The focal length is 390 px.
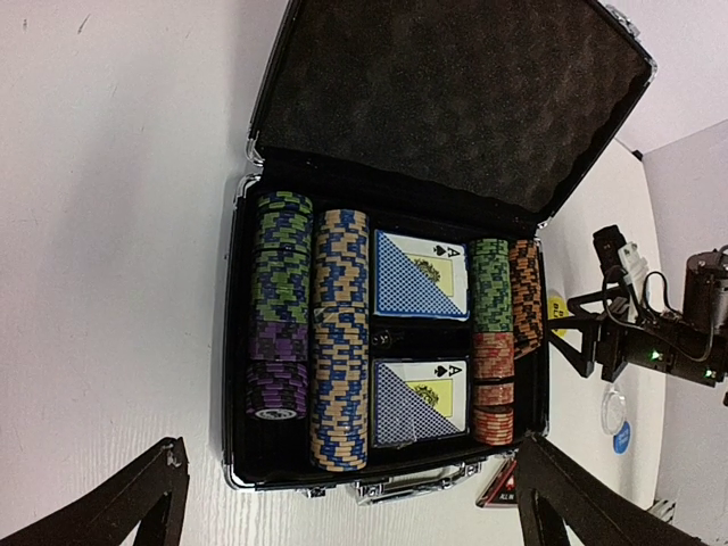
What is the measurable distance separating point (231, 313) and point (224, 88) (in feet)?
0.63

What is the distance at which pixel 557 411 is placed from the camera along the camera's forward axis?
15.23 inches

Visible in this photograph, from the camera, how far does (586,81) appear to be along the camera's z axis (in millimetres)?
257

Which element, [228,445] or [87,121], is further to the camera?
[87,121]

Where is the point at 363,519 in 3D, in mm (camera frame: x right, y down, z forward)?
(8, 204, 269)

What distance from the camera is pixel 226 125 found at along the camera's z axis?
0.29 metres

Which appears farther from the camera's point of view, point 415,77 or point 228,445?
point 415,77

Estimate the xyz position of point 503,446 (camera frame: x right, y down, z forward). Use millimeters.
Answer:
(129, 154, 291)

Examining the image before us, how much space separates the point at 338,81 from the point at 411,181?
103mm

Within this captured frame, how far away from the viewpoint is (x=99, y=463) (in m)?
0.20

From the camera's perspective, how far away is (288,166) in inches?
10.11

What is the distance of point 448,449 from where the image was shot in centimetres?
27.4

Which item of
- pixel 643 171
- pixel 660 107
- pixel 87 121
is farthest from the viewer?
pixel 643 171

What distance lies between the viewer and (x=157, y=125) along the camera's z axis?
262mm

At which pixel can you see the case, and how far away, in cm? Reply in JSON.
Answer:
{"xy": [239, 341], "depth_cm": 23.4}

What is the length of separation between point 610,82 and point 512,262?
19.0cm

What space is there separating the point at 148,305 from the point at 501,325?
0.894 feet

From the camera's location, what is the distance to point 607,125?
0.29m
